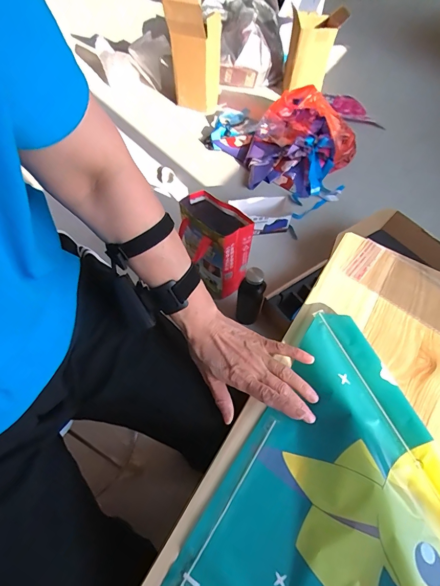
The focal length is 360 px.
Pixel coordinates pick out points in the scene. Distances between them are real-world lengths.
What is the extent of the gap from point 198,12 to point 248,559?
5.377 ft

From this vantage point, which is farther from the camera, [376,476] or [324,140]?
[324,140]

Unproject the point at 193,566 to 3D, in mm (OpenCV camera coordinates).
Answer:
(-26, 265, 347)

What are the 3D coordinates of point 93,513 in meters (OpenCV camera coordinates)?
(-0.151, 0.263, 0.429)

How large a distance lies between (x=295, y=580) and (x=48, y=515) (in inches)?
10.84

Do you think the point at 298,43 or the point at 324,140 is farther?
the point at 298,43

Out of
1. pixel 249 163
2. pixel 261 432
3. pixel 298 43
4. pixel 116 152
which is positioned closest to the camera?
pixel 116 152

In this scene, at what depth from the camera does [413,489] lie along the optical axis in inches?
15.10

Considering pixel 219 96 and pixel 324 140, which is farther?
pixel 219 96

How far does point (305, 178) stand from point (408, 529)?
1252 millimetres

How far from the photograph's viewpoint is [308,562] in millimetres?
349

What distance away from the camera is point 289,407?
38.1cm

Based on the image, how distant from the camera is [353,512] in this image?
36.3cm

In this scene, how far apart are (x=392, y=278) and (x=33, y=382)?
0.50m

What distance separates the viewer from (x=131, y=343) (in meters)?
0.43

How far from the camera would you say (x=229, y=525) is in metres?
0.37

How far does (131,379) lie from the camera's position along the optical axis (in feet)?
1.41

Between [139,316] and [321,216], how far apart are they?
1.03 metres

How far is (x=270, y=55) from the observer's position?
1712 millimetres

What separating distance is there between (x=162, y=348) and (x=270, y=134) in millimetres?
1348

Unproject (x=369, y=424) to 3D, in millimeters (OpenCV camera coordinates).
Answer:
(170, 149, 408)

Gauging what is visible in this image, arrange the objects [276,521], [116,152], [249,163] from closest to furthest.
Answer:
[116,152] < [276,521] < [249,163]

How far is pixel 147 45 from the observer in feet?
5.90
